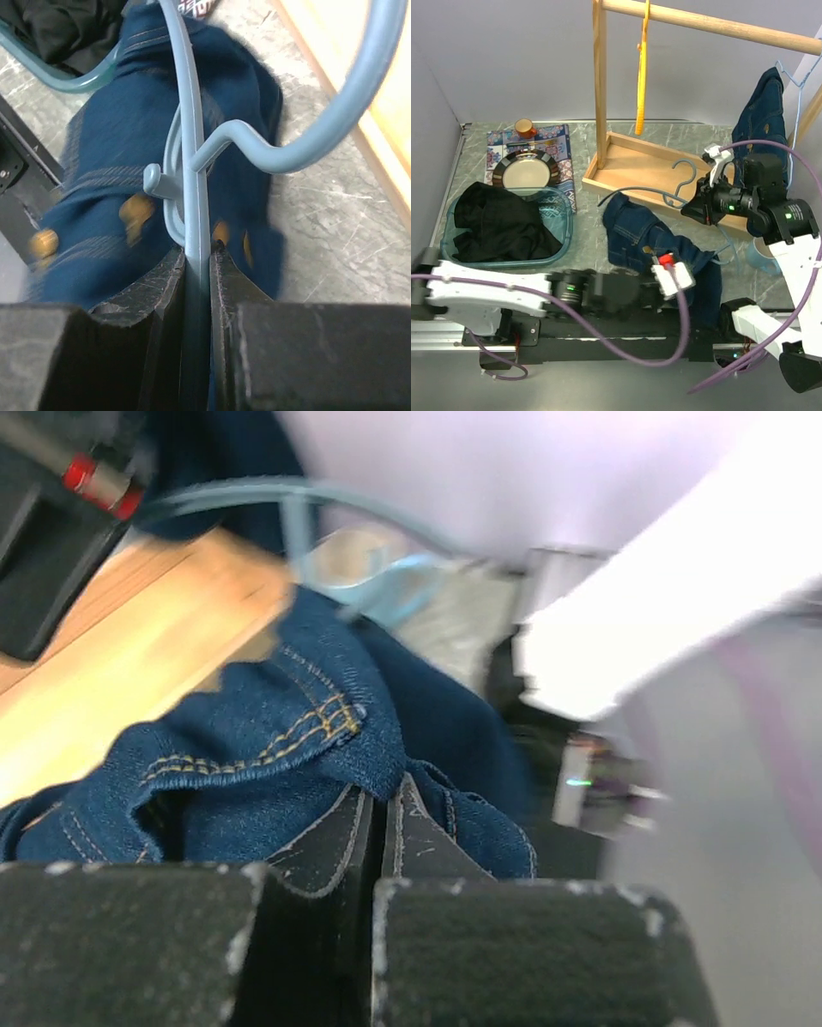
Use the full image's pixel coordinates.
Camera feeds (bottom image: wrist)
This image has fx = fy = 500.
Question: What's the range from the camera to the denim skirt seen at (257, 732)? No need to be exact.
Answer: About 0.14m.

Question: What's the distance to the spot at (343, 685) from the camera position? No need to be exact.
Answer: About 0.14m.

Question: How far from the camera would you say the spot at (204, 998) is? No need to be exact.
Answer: About 0.03m.

